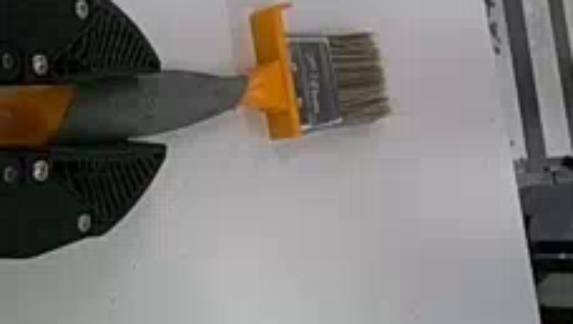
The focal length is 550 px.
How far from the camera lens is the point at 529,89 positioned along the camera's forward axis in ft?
9.19

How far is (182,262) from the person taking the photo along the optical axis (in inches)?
8.97

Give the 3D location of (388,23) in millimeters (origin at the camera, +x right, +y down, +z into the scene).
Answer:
(68, -92, 353)

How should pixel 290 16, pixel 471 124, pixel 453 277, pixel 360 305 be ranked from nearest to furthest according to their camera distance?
pixel 290 16, pixel 360 305, pixel 453 277, pixel 471 124

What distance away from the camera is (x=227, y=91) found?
23.3 centimetres

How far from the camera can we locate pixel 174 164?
0.745ft

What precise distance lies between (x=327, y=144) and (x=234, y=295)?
98 millimetres

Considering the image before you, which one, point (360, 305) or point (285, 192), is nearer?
point (285, 192)

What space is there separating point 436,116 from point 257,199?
0.616 ft

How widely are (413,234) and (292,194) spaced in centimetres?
11.8

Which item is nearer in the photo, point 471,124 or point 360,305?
point 360,305

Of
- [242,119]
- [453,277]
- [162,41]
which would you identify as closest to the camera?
[162,41]

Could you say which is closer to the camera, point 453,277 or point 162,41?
point 162,41

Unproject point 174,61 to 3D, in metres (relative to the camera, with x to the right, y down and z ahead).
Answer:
(-0.046, -0.042, 0.227)

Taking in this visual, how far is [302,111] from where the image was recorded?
0.27 meters

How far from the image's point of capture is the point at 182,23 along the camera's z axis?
0.23m

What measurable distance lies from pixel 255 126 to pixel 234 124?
12 mm

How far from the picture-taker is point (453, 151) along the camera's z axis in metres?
0.41

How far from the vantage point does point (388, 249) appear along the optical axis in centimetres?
33.6

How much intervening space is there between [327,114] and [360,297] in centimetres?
10.7

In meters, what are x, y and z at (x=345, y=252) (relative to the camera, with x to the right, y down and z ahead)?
(0.033, 0.049, 0.305)

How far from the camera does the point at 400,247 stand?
346mm

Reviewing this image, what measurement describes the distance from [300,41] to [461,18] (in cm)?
22.6
